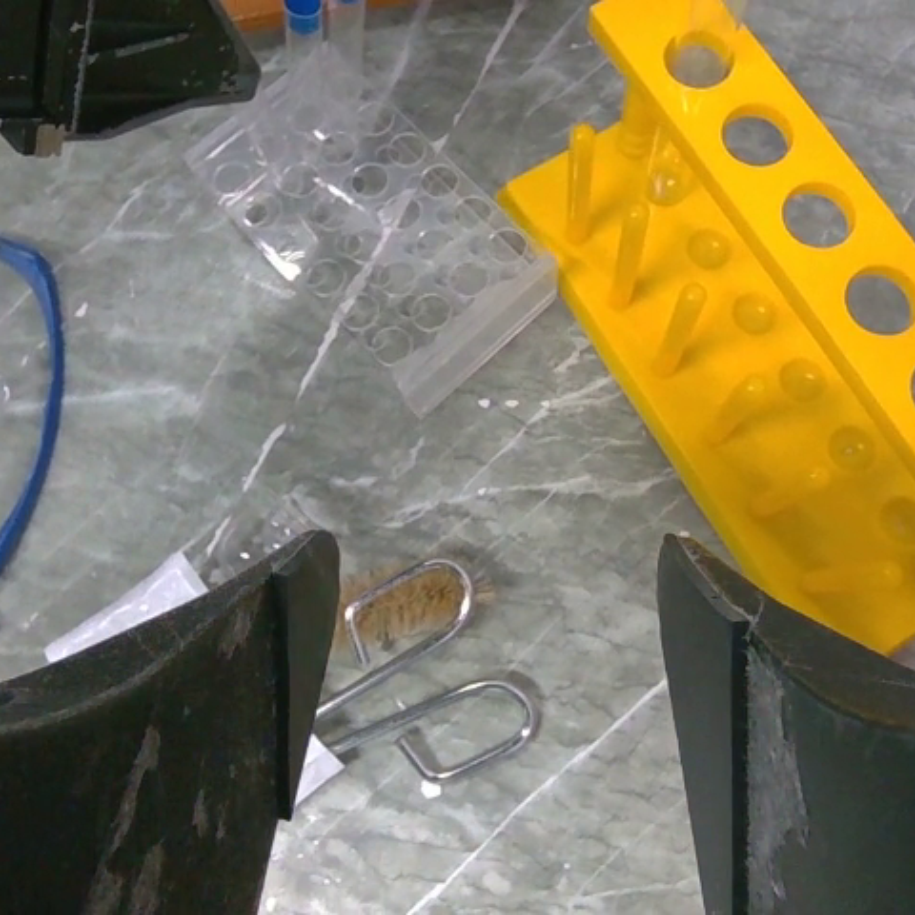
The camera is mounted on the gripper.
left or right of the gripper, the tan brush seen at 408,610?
left
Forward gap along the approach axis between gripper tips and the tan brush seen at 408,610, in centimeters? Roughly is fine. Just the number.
7
